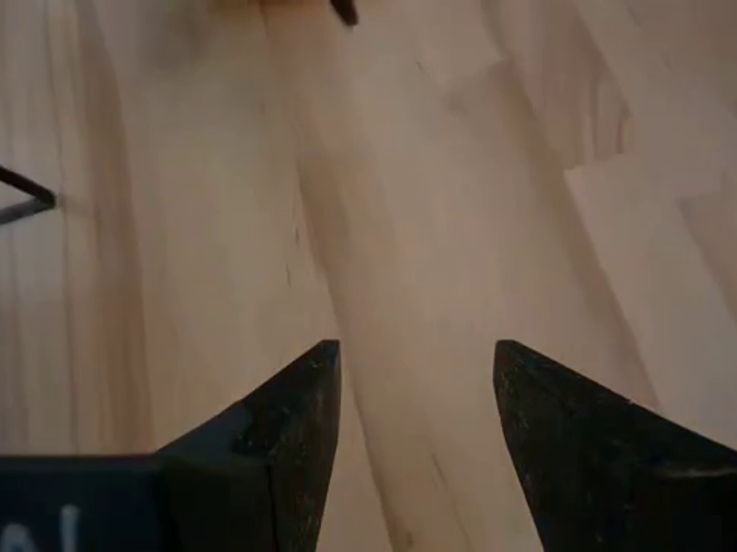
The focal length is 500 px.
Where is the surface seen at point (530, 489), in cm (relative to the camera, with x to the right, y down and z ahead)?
(2.9, 3.8, 8.8)

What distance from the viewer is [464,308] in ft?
0.846

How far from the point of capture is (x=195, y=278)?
295 millimetres

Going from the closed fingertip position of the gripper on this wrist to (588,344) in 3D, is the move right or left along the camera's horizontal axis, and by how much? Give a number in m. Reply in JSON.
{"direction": "right", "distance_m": 0.095}

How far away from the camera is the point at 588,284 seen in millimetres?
248

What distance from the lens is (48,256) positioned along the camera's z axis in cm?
32.3

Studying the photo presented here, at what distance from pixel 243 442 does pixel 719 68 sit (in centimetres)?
31.9

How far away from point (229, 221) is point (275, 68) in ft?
0.358

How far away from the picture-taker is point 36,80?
371mm

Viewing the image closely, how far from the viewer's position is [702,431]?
0.219 meters

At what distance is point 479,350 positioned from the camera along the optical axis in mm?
250

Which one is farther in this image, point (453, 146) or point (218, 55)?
point (218, 55)

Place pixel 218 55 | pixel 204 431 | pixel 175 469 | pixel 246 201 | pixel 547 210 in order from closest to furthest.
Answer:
pixel 175 469, pixel 204 431, pixel 547 210, pixel 246 201, pixel 218 55

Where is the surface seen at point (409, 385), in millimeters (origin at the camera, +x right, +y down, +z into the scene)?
(21, 56, 253)

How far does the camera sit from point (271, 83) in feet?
1.065

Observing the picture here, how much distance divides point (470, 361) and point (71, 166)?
0.293 meters

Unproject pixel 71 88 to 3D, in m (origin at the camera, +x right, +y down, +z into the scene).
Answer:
(-0.213, -0.135, 0.361)

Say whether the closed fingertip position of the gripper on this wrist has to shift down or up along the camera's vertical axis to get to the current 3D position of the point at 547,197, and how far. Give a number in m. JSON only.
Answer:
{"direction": "up", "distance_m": 0.063}

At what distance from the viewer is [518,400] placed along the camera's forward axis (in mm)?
91

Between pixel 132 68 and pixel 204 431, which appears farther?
pixel 132 68

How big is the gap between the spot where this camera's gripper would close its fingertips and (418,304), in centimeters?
15.5

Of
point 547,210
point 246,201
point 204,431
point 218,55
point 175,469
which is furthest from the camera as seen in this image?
point 218,55

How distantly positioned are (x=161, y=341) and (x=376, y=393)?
130mm

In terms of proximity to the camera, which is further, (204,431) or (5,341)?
(5,341)

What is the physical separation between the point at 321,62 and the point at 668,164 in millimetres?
214

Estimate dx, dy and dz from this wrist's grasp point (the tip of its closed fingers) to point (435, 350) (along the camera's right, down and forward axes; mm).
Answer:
(21, 18, 146)

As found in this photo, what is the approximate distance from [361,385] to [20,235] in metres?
0.253
